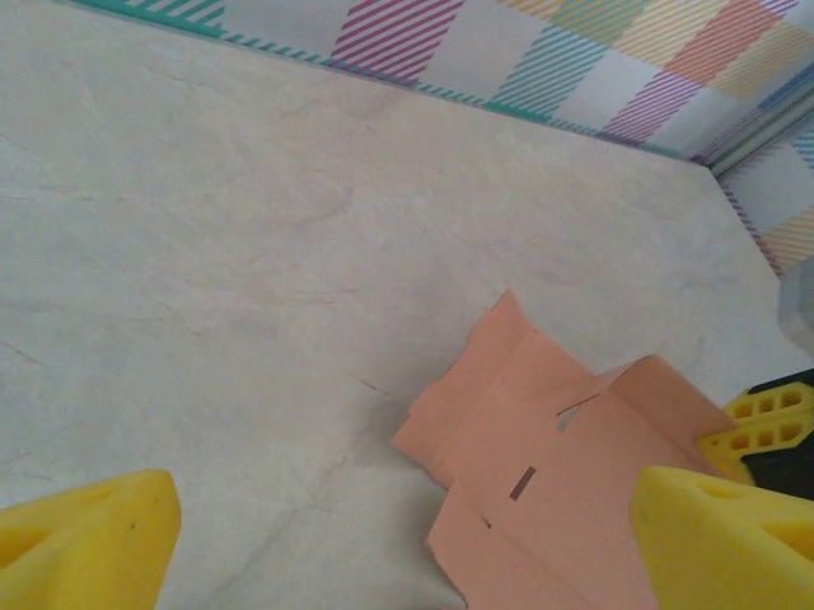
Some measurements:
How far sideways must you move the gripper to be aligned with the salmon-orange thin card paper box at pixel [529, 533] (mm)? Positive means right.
69
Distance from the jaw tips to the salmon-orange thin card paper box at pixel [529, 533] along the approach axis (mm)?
116
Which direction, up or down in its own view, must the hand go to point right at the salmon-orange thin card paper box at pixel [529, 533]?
down
